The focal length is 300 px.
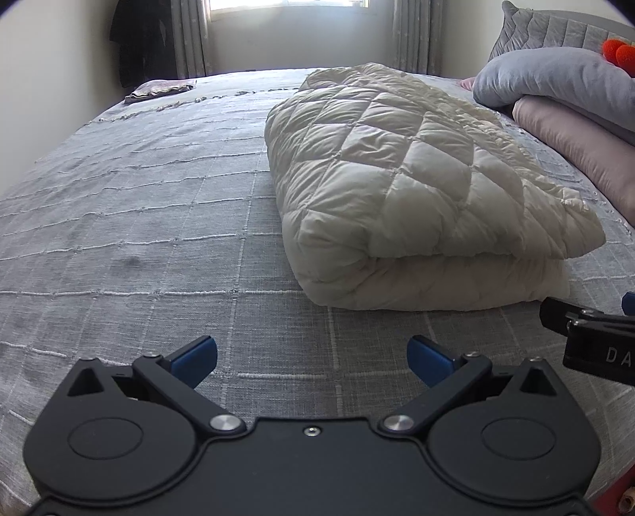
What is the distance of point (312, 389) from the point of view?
0.17m

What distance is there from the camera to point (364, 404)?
0.548 feet

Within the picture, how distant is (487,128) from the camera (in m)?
0.23

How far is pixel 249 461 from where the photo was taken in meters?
0.05

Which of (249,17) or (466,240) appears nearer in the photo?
(466,240)

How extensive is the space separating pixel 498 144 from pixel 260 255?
0.798 feet

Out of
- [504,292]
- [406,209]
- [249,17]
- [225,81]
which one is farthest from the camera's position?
[249,17]

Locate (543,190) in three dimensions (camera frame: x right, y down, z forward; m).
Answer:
(0.185, -0.062, 0.175)

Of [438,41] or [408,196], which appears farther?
[438,41]

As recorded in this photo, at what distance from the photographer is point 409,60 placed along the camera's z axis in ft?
6.21

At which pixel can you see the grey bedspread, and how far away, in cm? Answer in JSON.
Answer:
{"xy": [139, 238], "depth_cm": 28.1}

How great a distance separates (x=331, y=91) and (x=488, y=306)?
0.856 ft

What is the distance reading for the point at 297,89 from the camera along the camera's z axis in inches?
31.54

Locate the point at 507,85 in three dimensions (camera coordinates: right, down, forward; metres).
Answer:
(0.638, -0.590, 0.656)

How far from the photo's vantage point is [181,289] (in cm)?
23.2

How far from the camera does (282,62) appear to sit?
2010mm

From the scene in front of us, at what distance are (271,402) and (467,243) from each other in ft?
0.51

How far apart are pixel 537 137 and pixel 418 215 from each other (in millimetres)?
831
